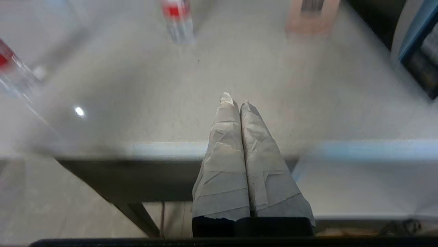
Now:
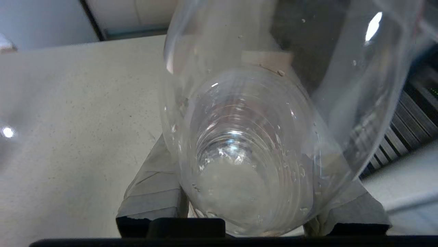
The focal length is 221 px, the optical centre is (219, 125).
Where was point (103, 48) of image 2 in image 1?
out of view
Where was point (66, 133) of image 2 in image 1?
[122, 42]
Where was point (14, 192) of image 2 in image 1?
[72, 75]
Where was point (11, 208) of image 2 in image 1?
[68, 84]
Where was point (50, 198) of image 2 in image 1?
[98, 82]
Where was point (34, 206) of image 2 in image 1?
[84, 85]
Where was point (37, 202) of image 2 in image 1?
[88, 83]
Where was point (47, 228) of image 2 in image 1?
[90, 101]
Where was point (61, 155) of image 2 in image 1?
[114, 56]
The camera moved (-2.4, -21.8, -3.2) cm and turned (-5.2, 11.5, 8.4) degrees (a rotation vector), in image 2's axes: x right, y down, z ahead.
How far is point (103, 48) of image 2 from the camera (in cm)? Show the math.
Match in image 1: out of view, so can't triangulate
Depth ~ 62.9 cm
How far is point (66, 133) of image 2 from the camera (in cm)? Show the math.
Match in image 1: (122, 42)
Lens distortion: small
Without the rotation = (122, 42) rotated by (5.2, -11.5, -8.4) degrees = (42, 27)
Parallax in y = 27 - 133 = -106 px
Pixels from centre = 27 - 125 = -98 px
Depth = (focal length * move down - pixels from centre * move ahead) / parallax = (221 * (-21.8) - (-98) * (-3.2)) / (-106) = (-4817.8 - 313.6) / (-106) = -5131.4 / (-106) = 48.4 cm
